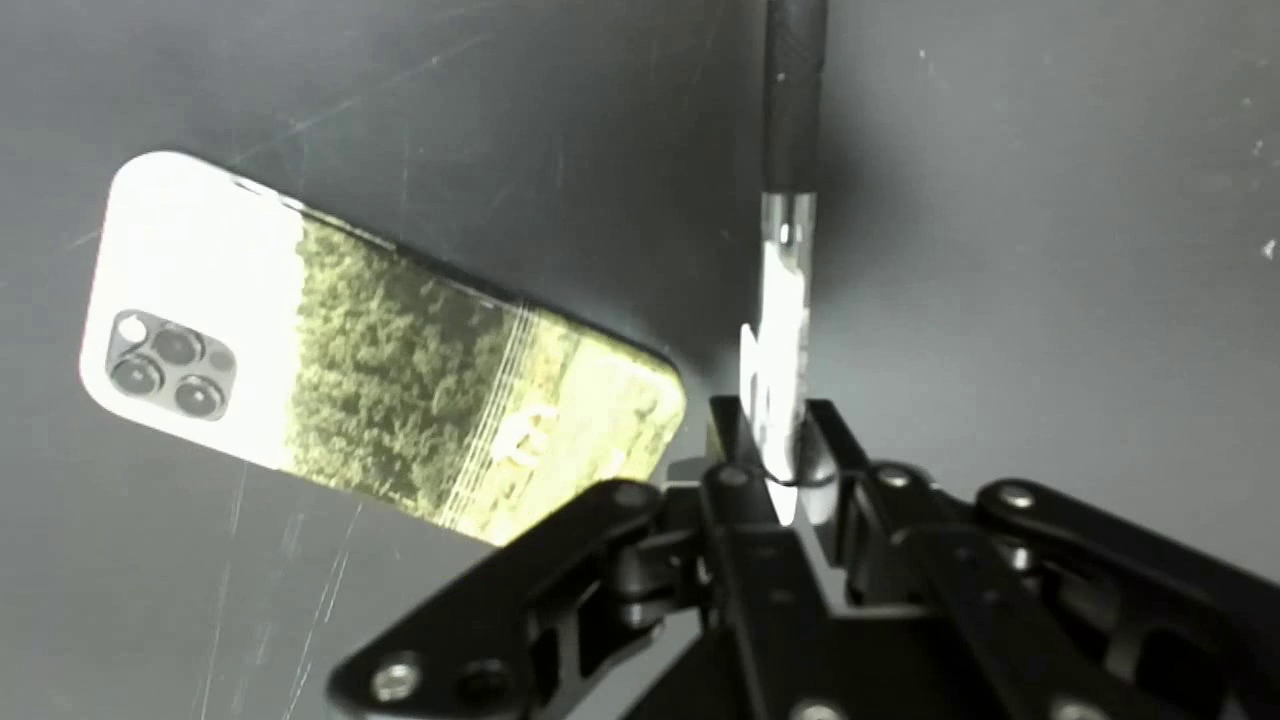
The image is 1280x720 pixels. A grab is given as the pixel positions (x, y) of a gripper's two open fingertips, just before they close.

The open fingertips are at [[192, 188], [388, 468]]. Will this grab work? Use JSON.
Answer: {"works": false, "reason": "too_narrow"}

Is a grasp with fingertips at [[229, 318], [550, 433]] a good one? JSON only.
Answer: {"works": false, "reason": "too_narrow"}

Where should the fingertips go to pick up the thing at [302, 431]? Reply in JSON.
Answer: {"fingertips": [[351, 498], [452, 236]]}

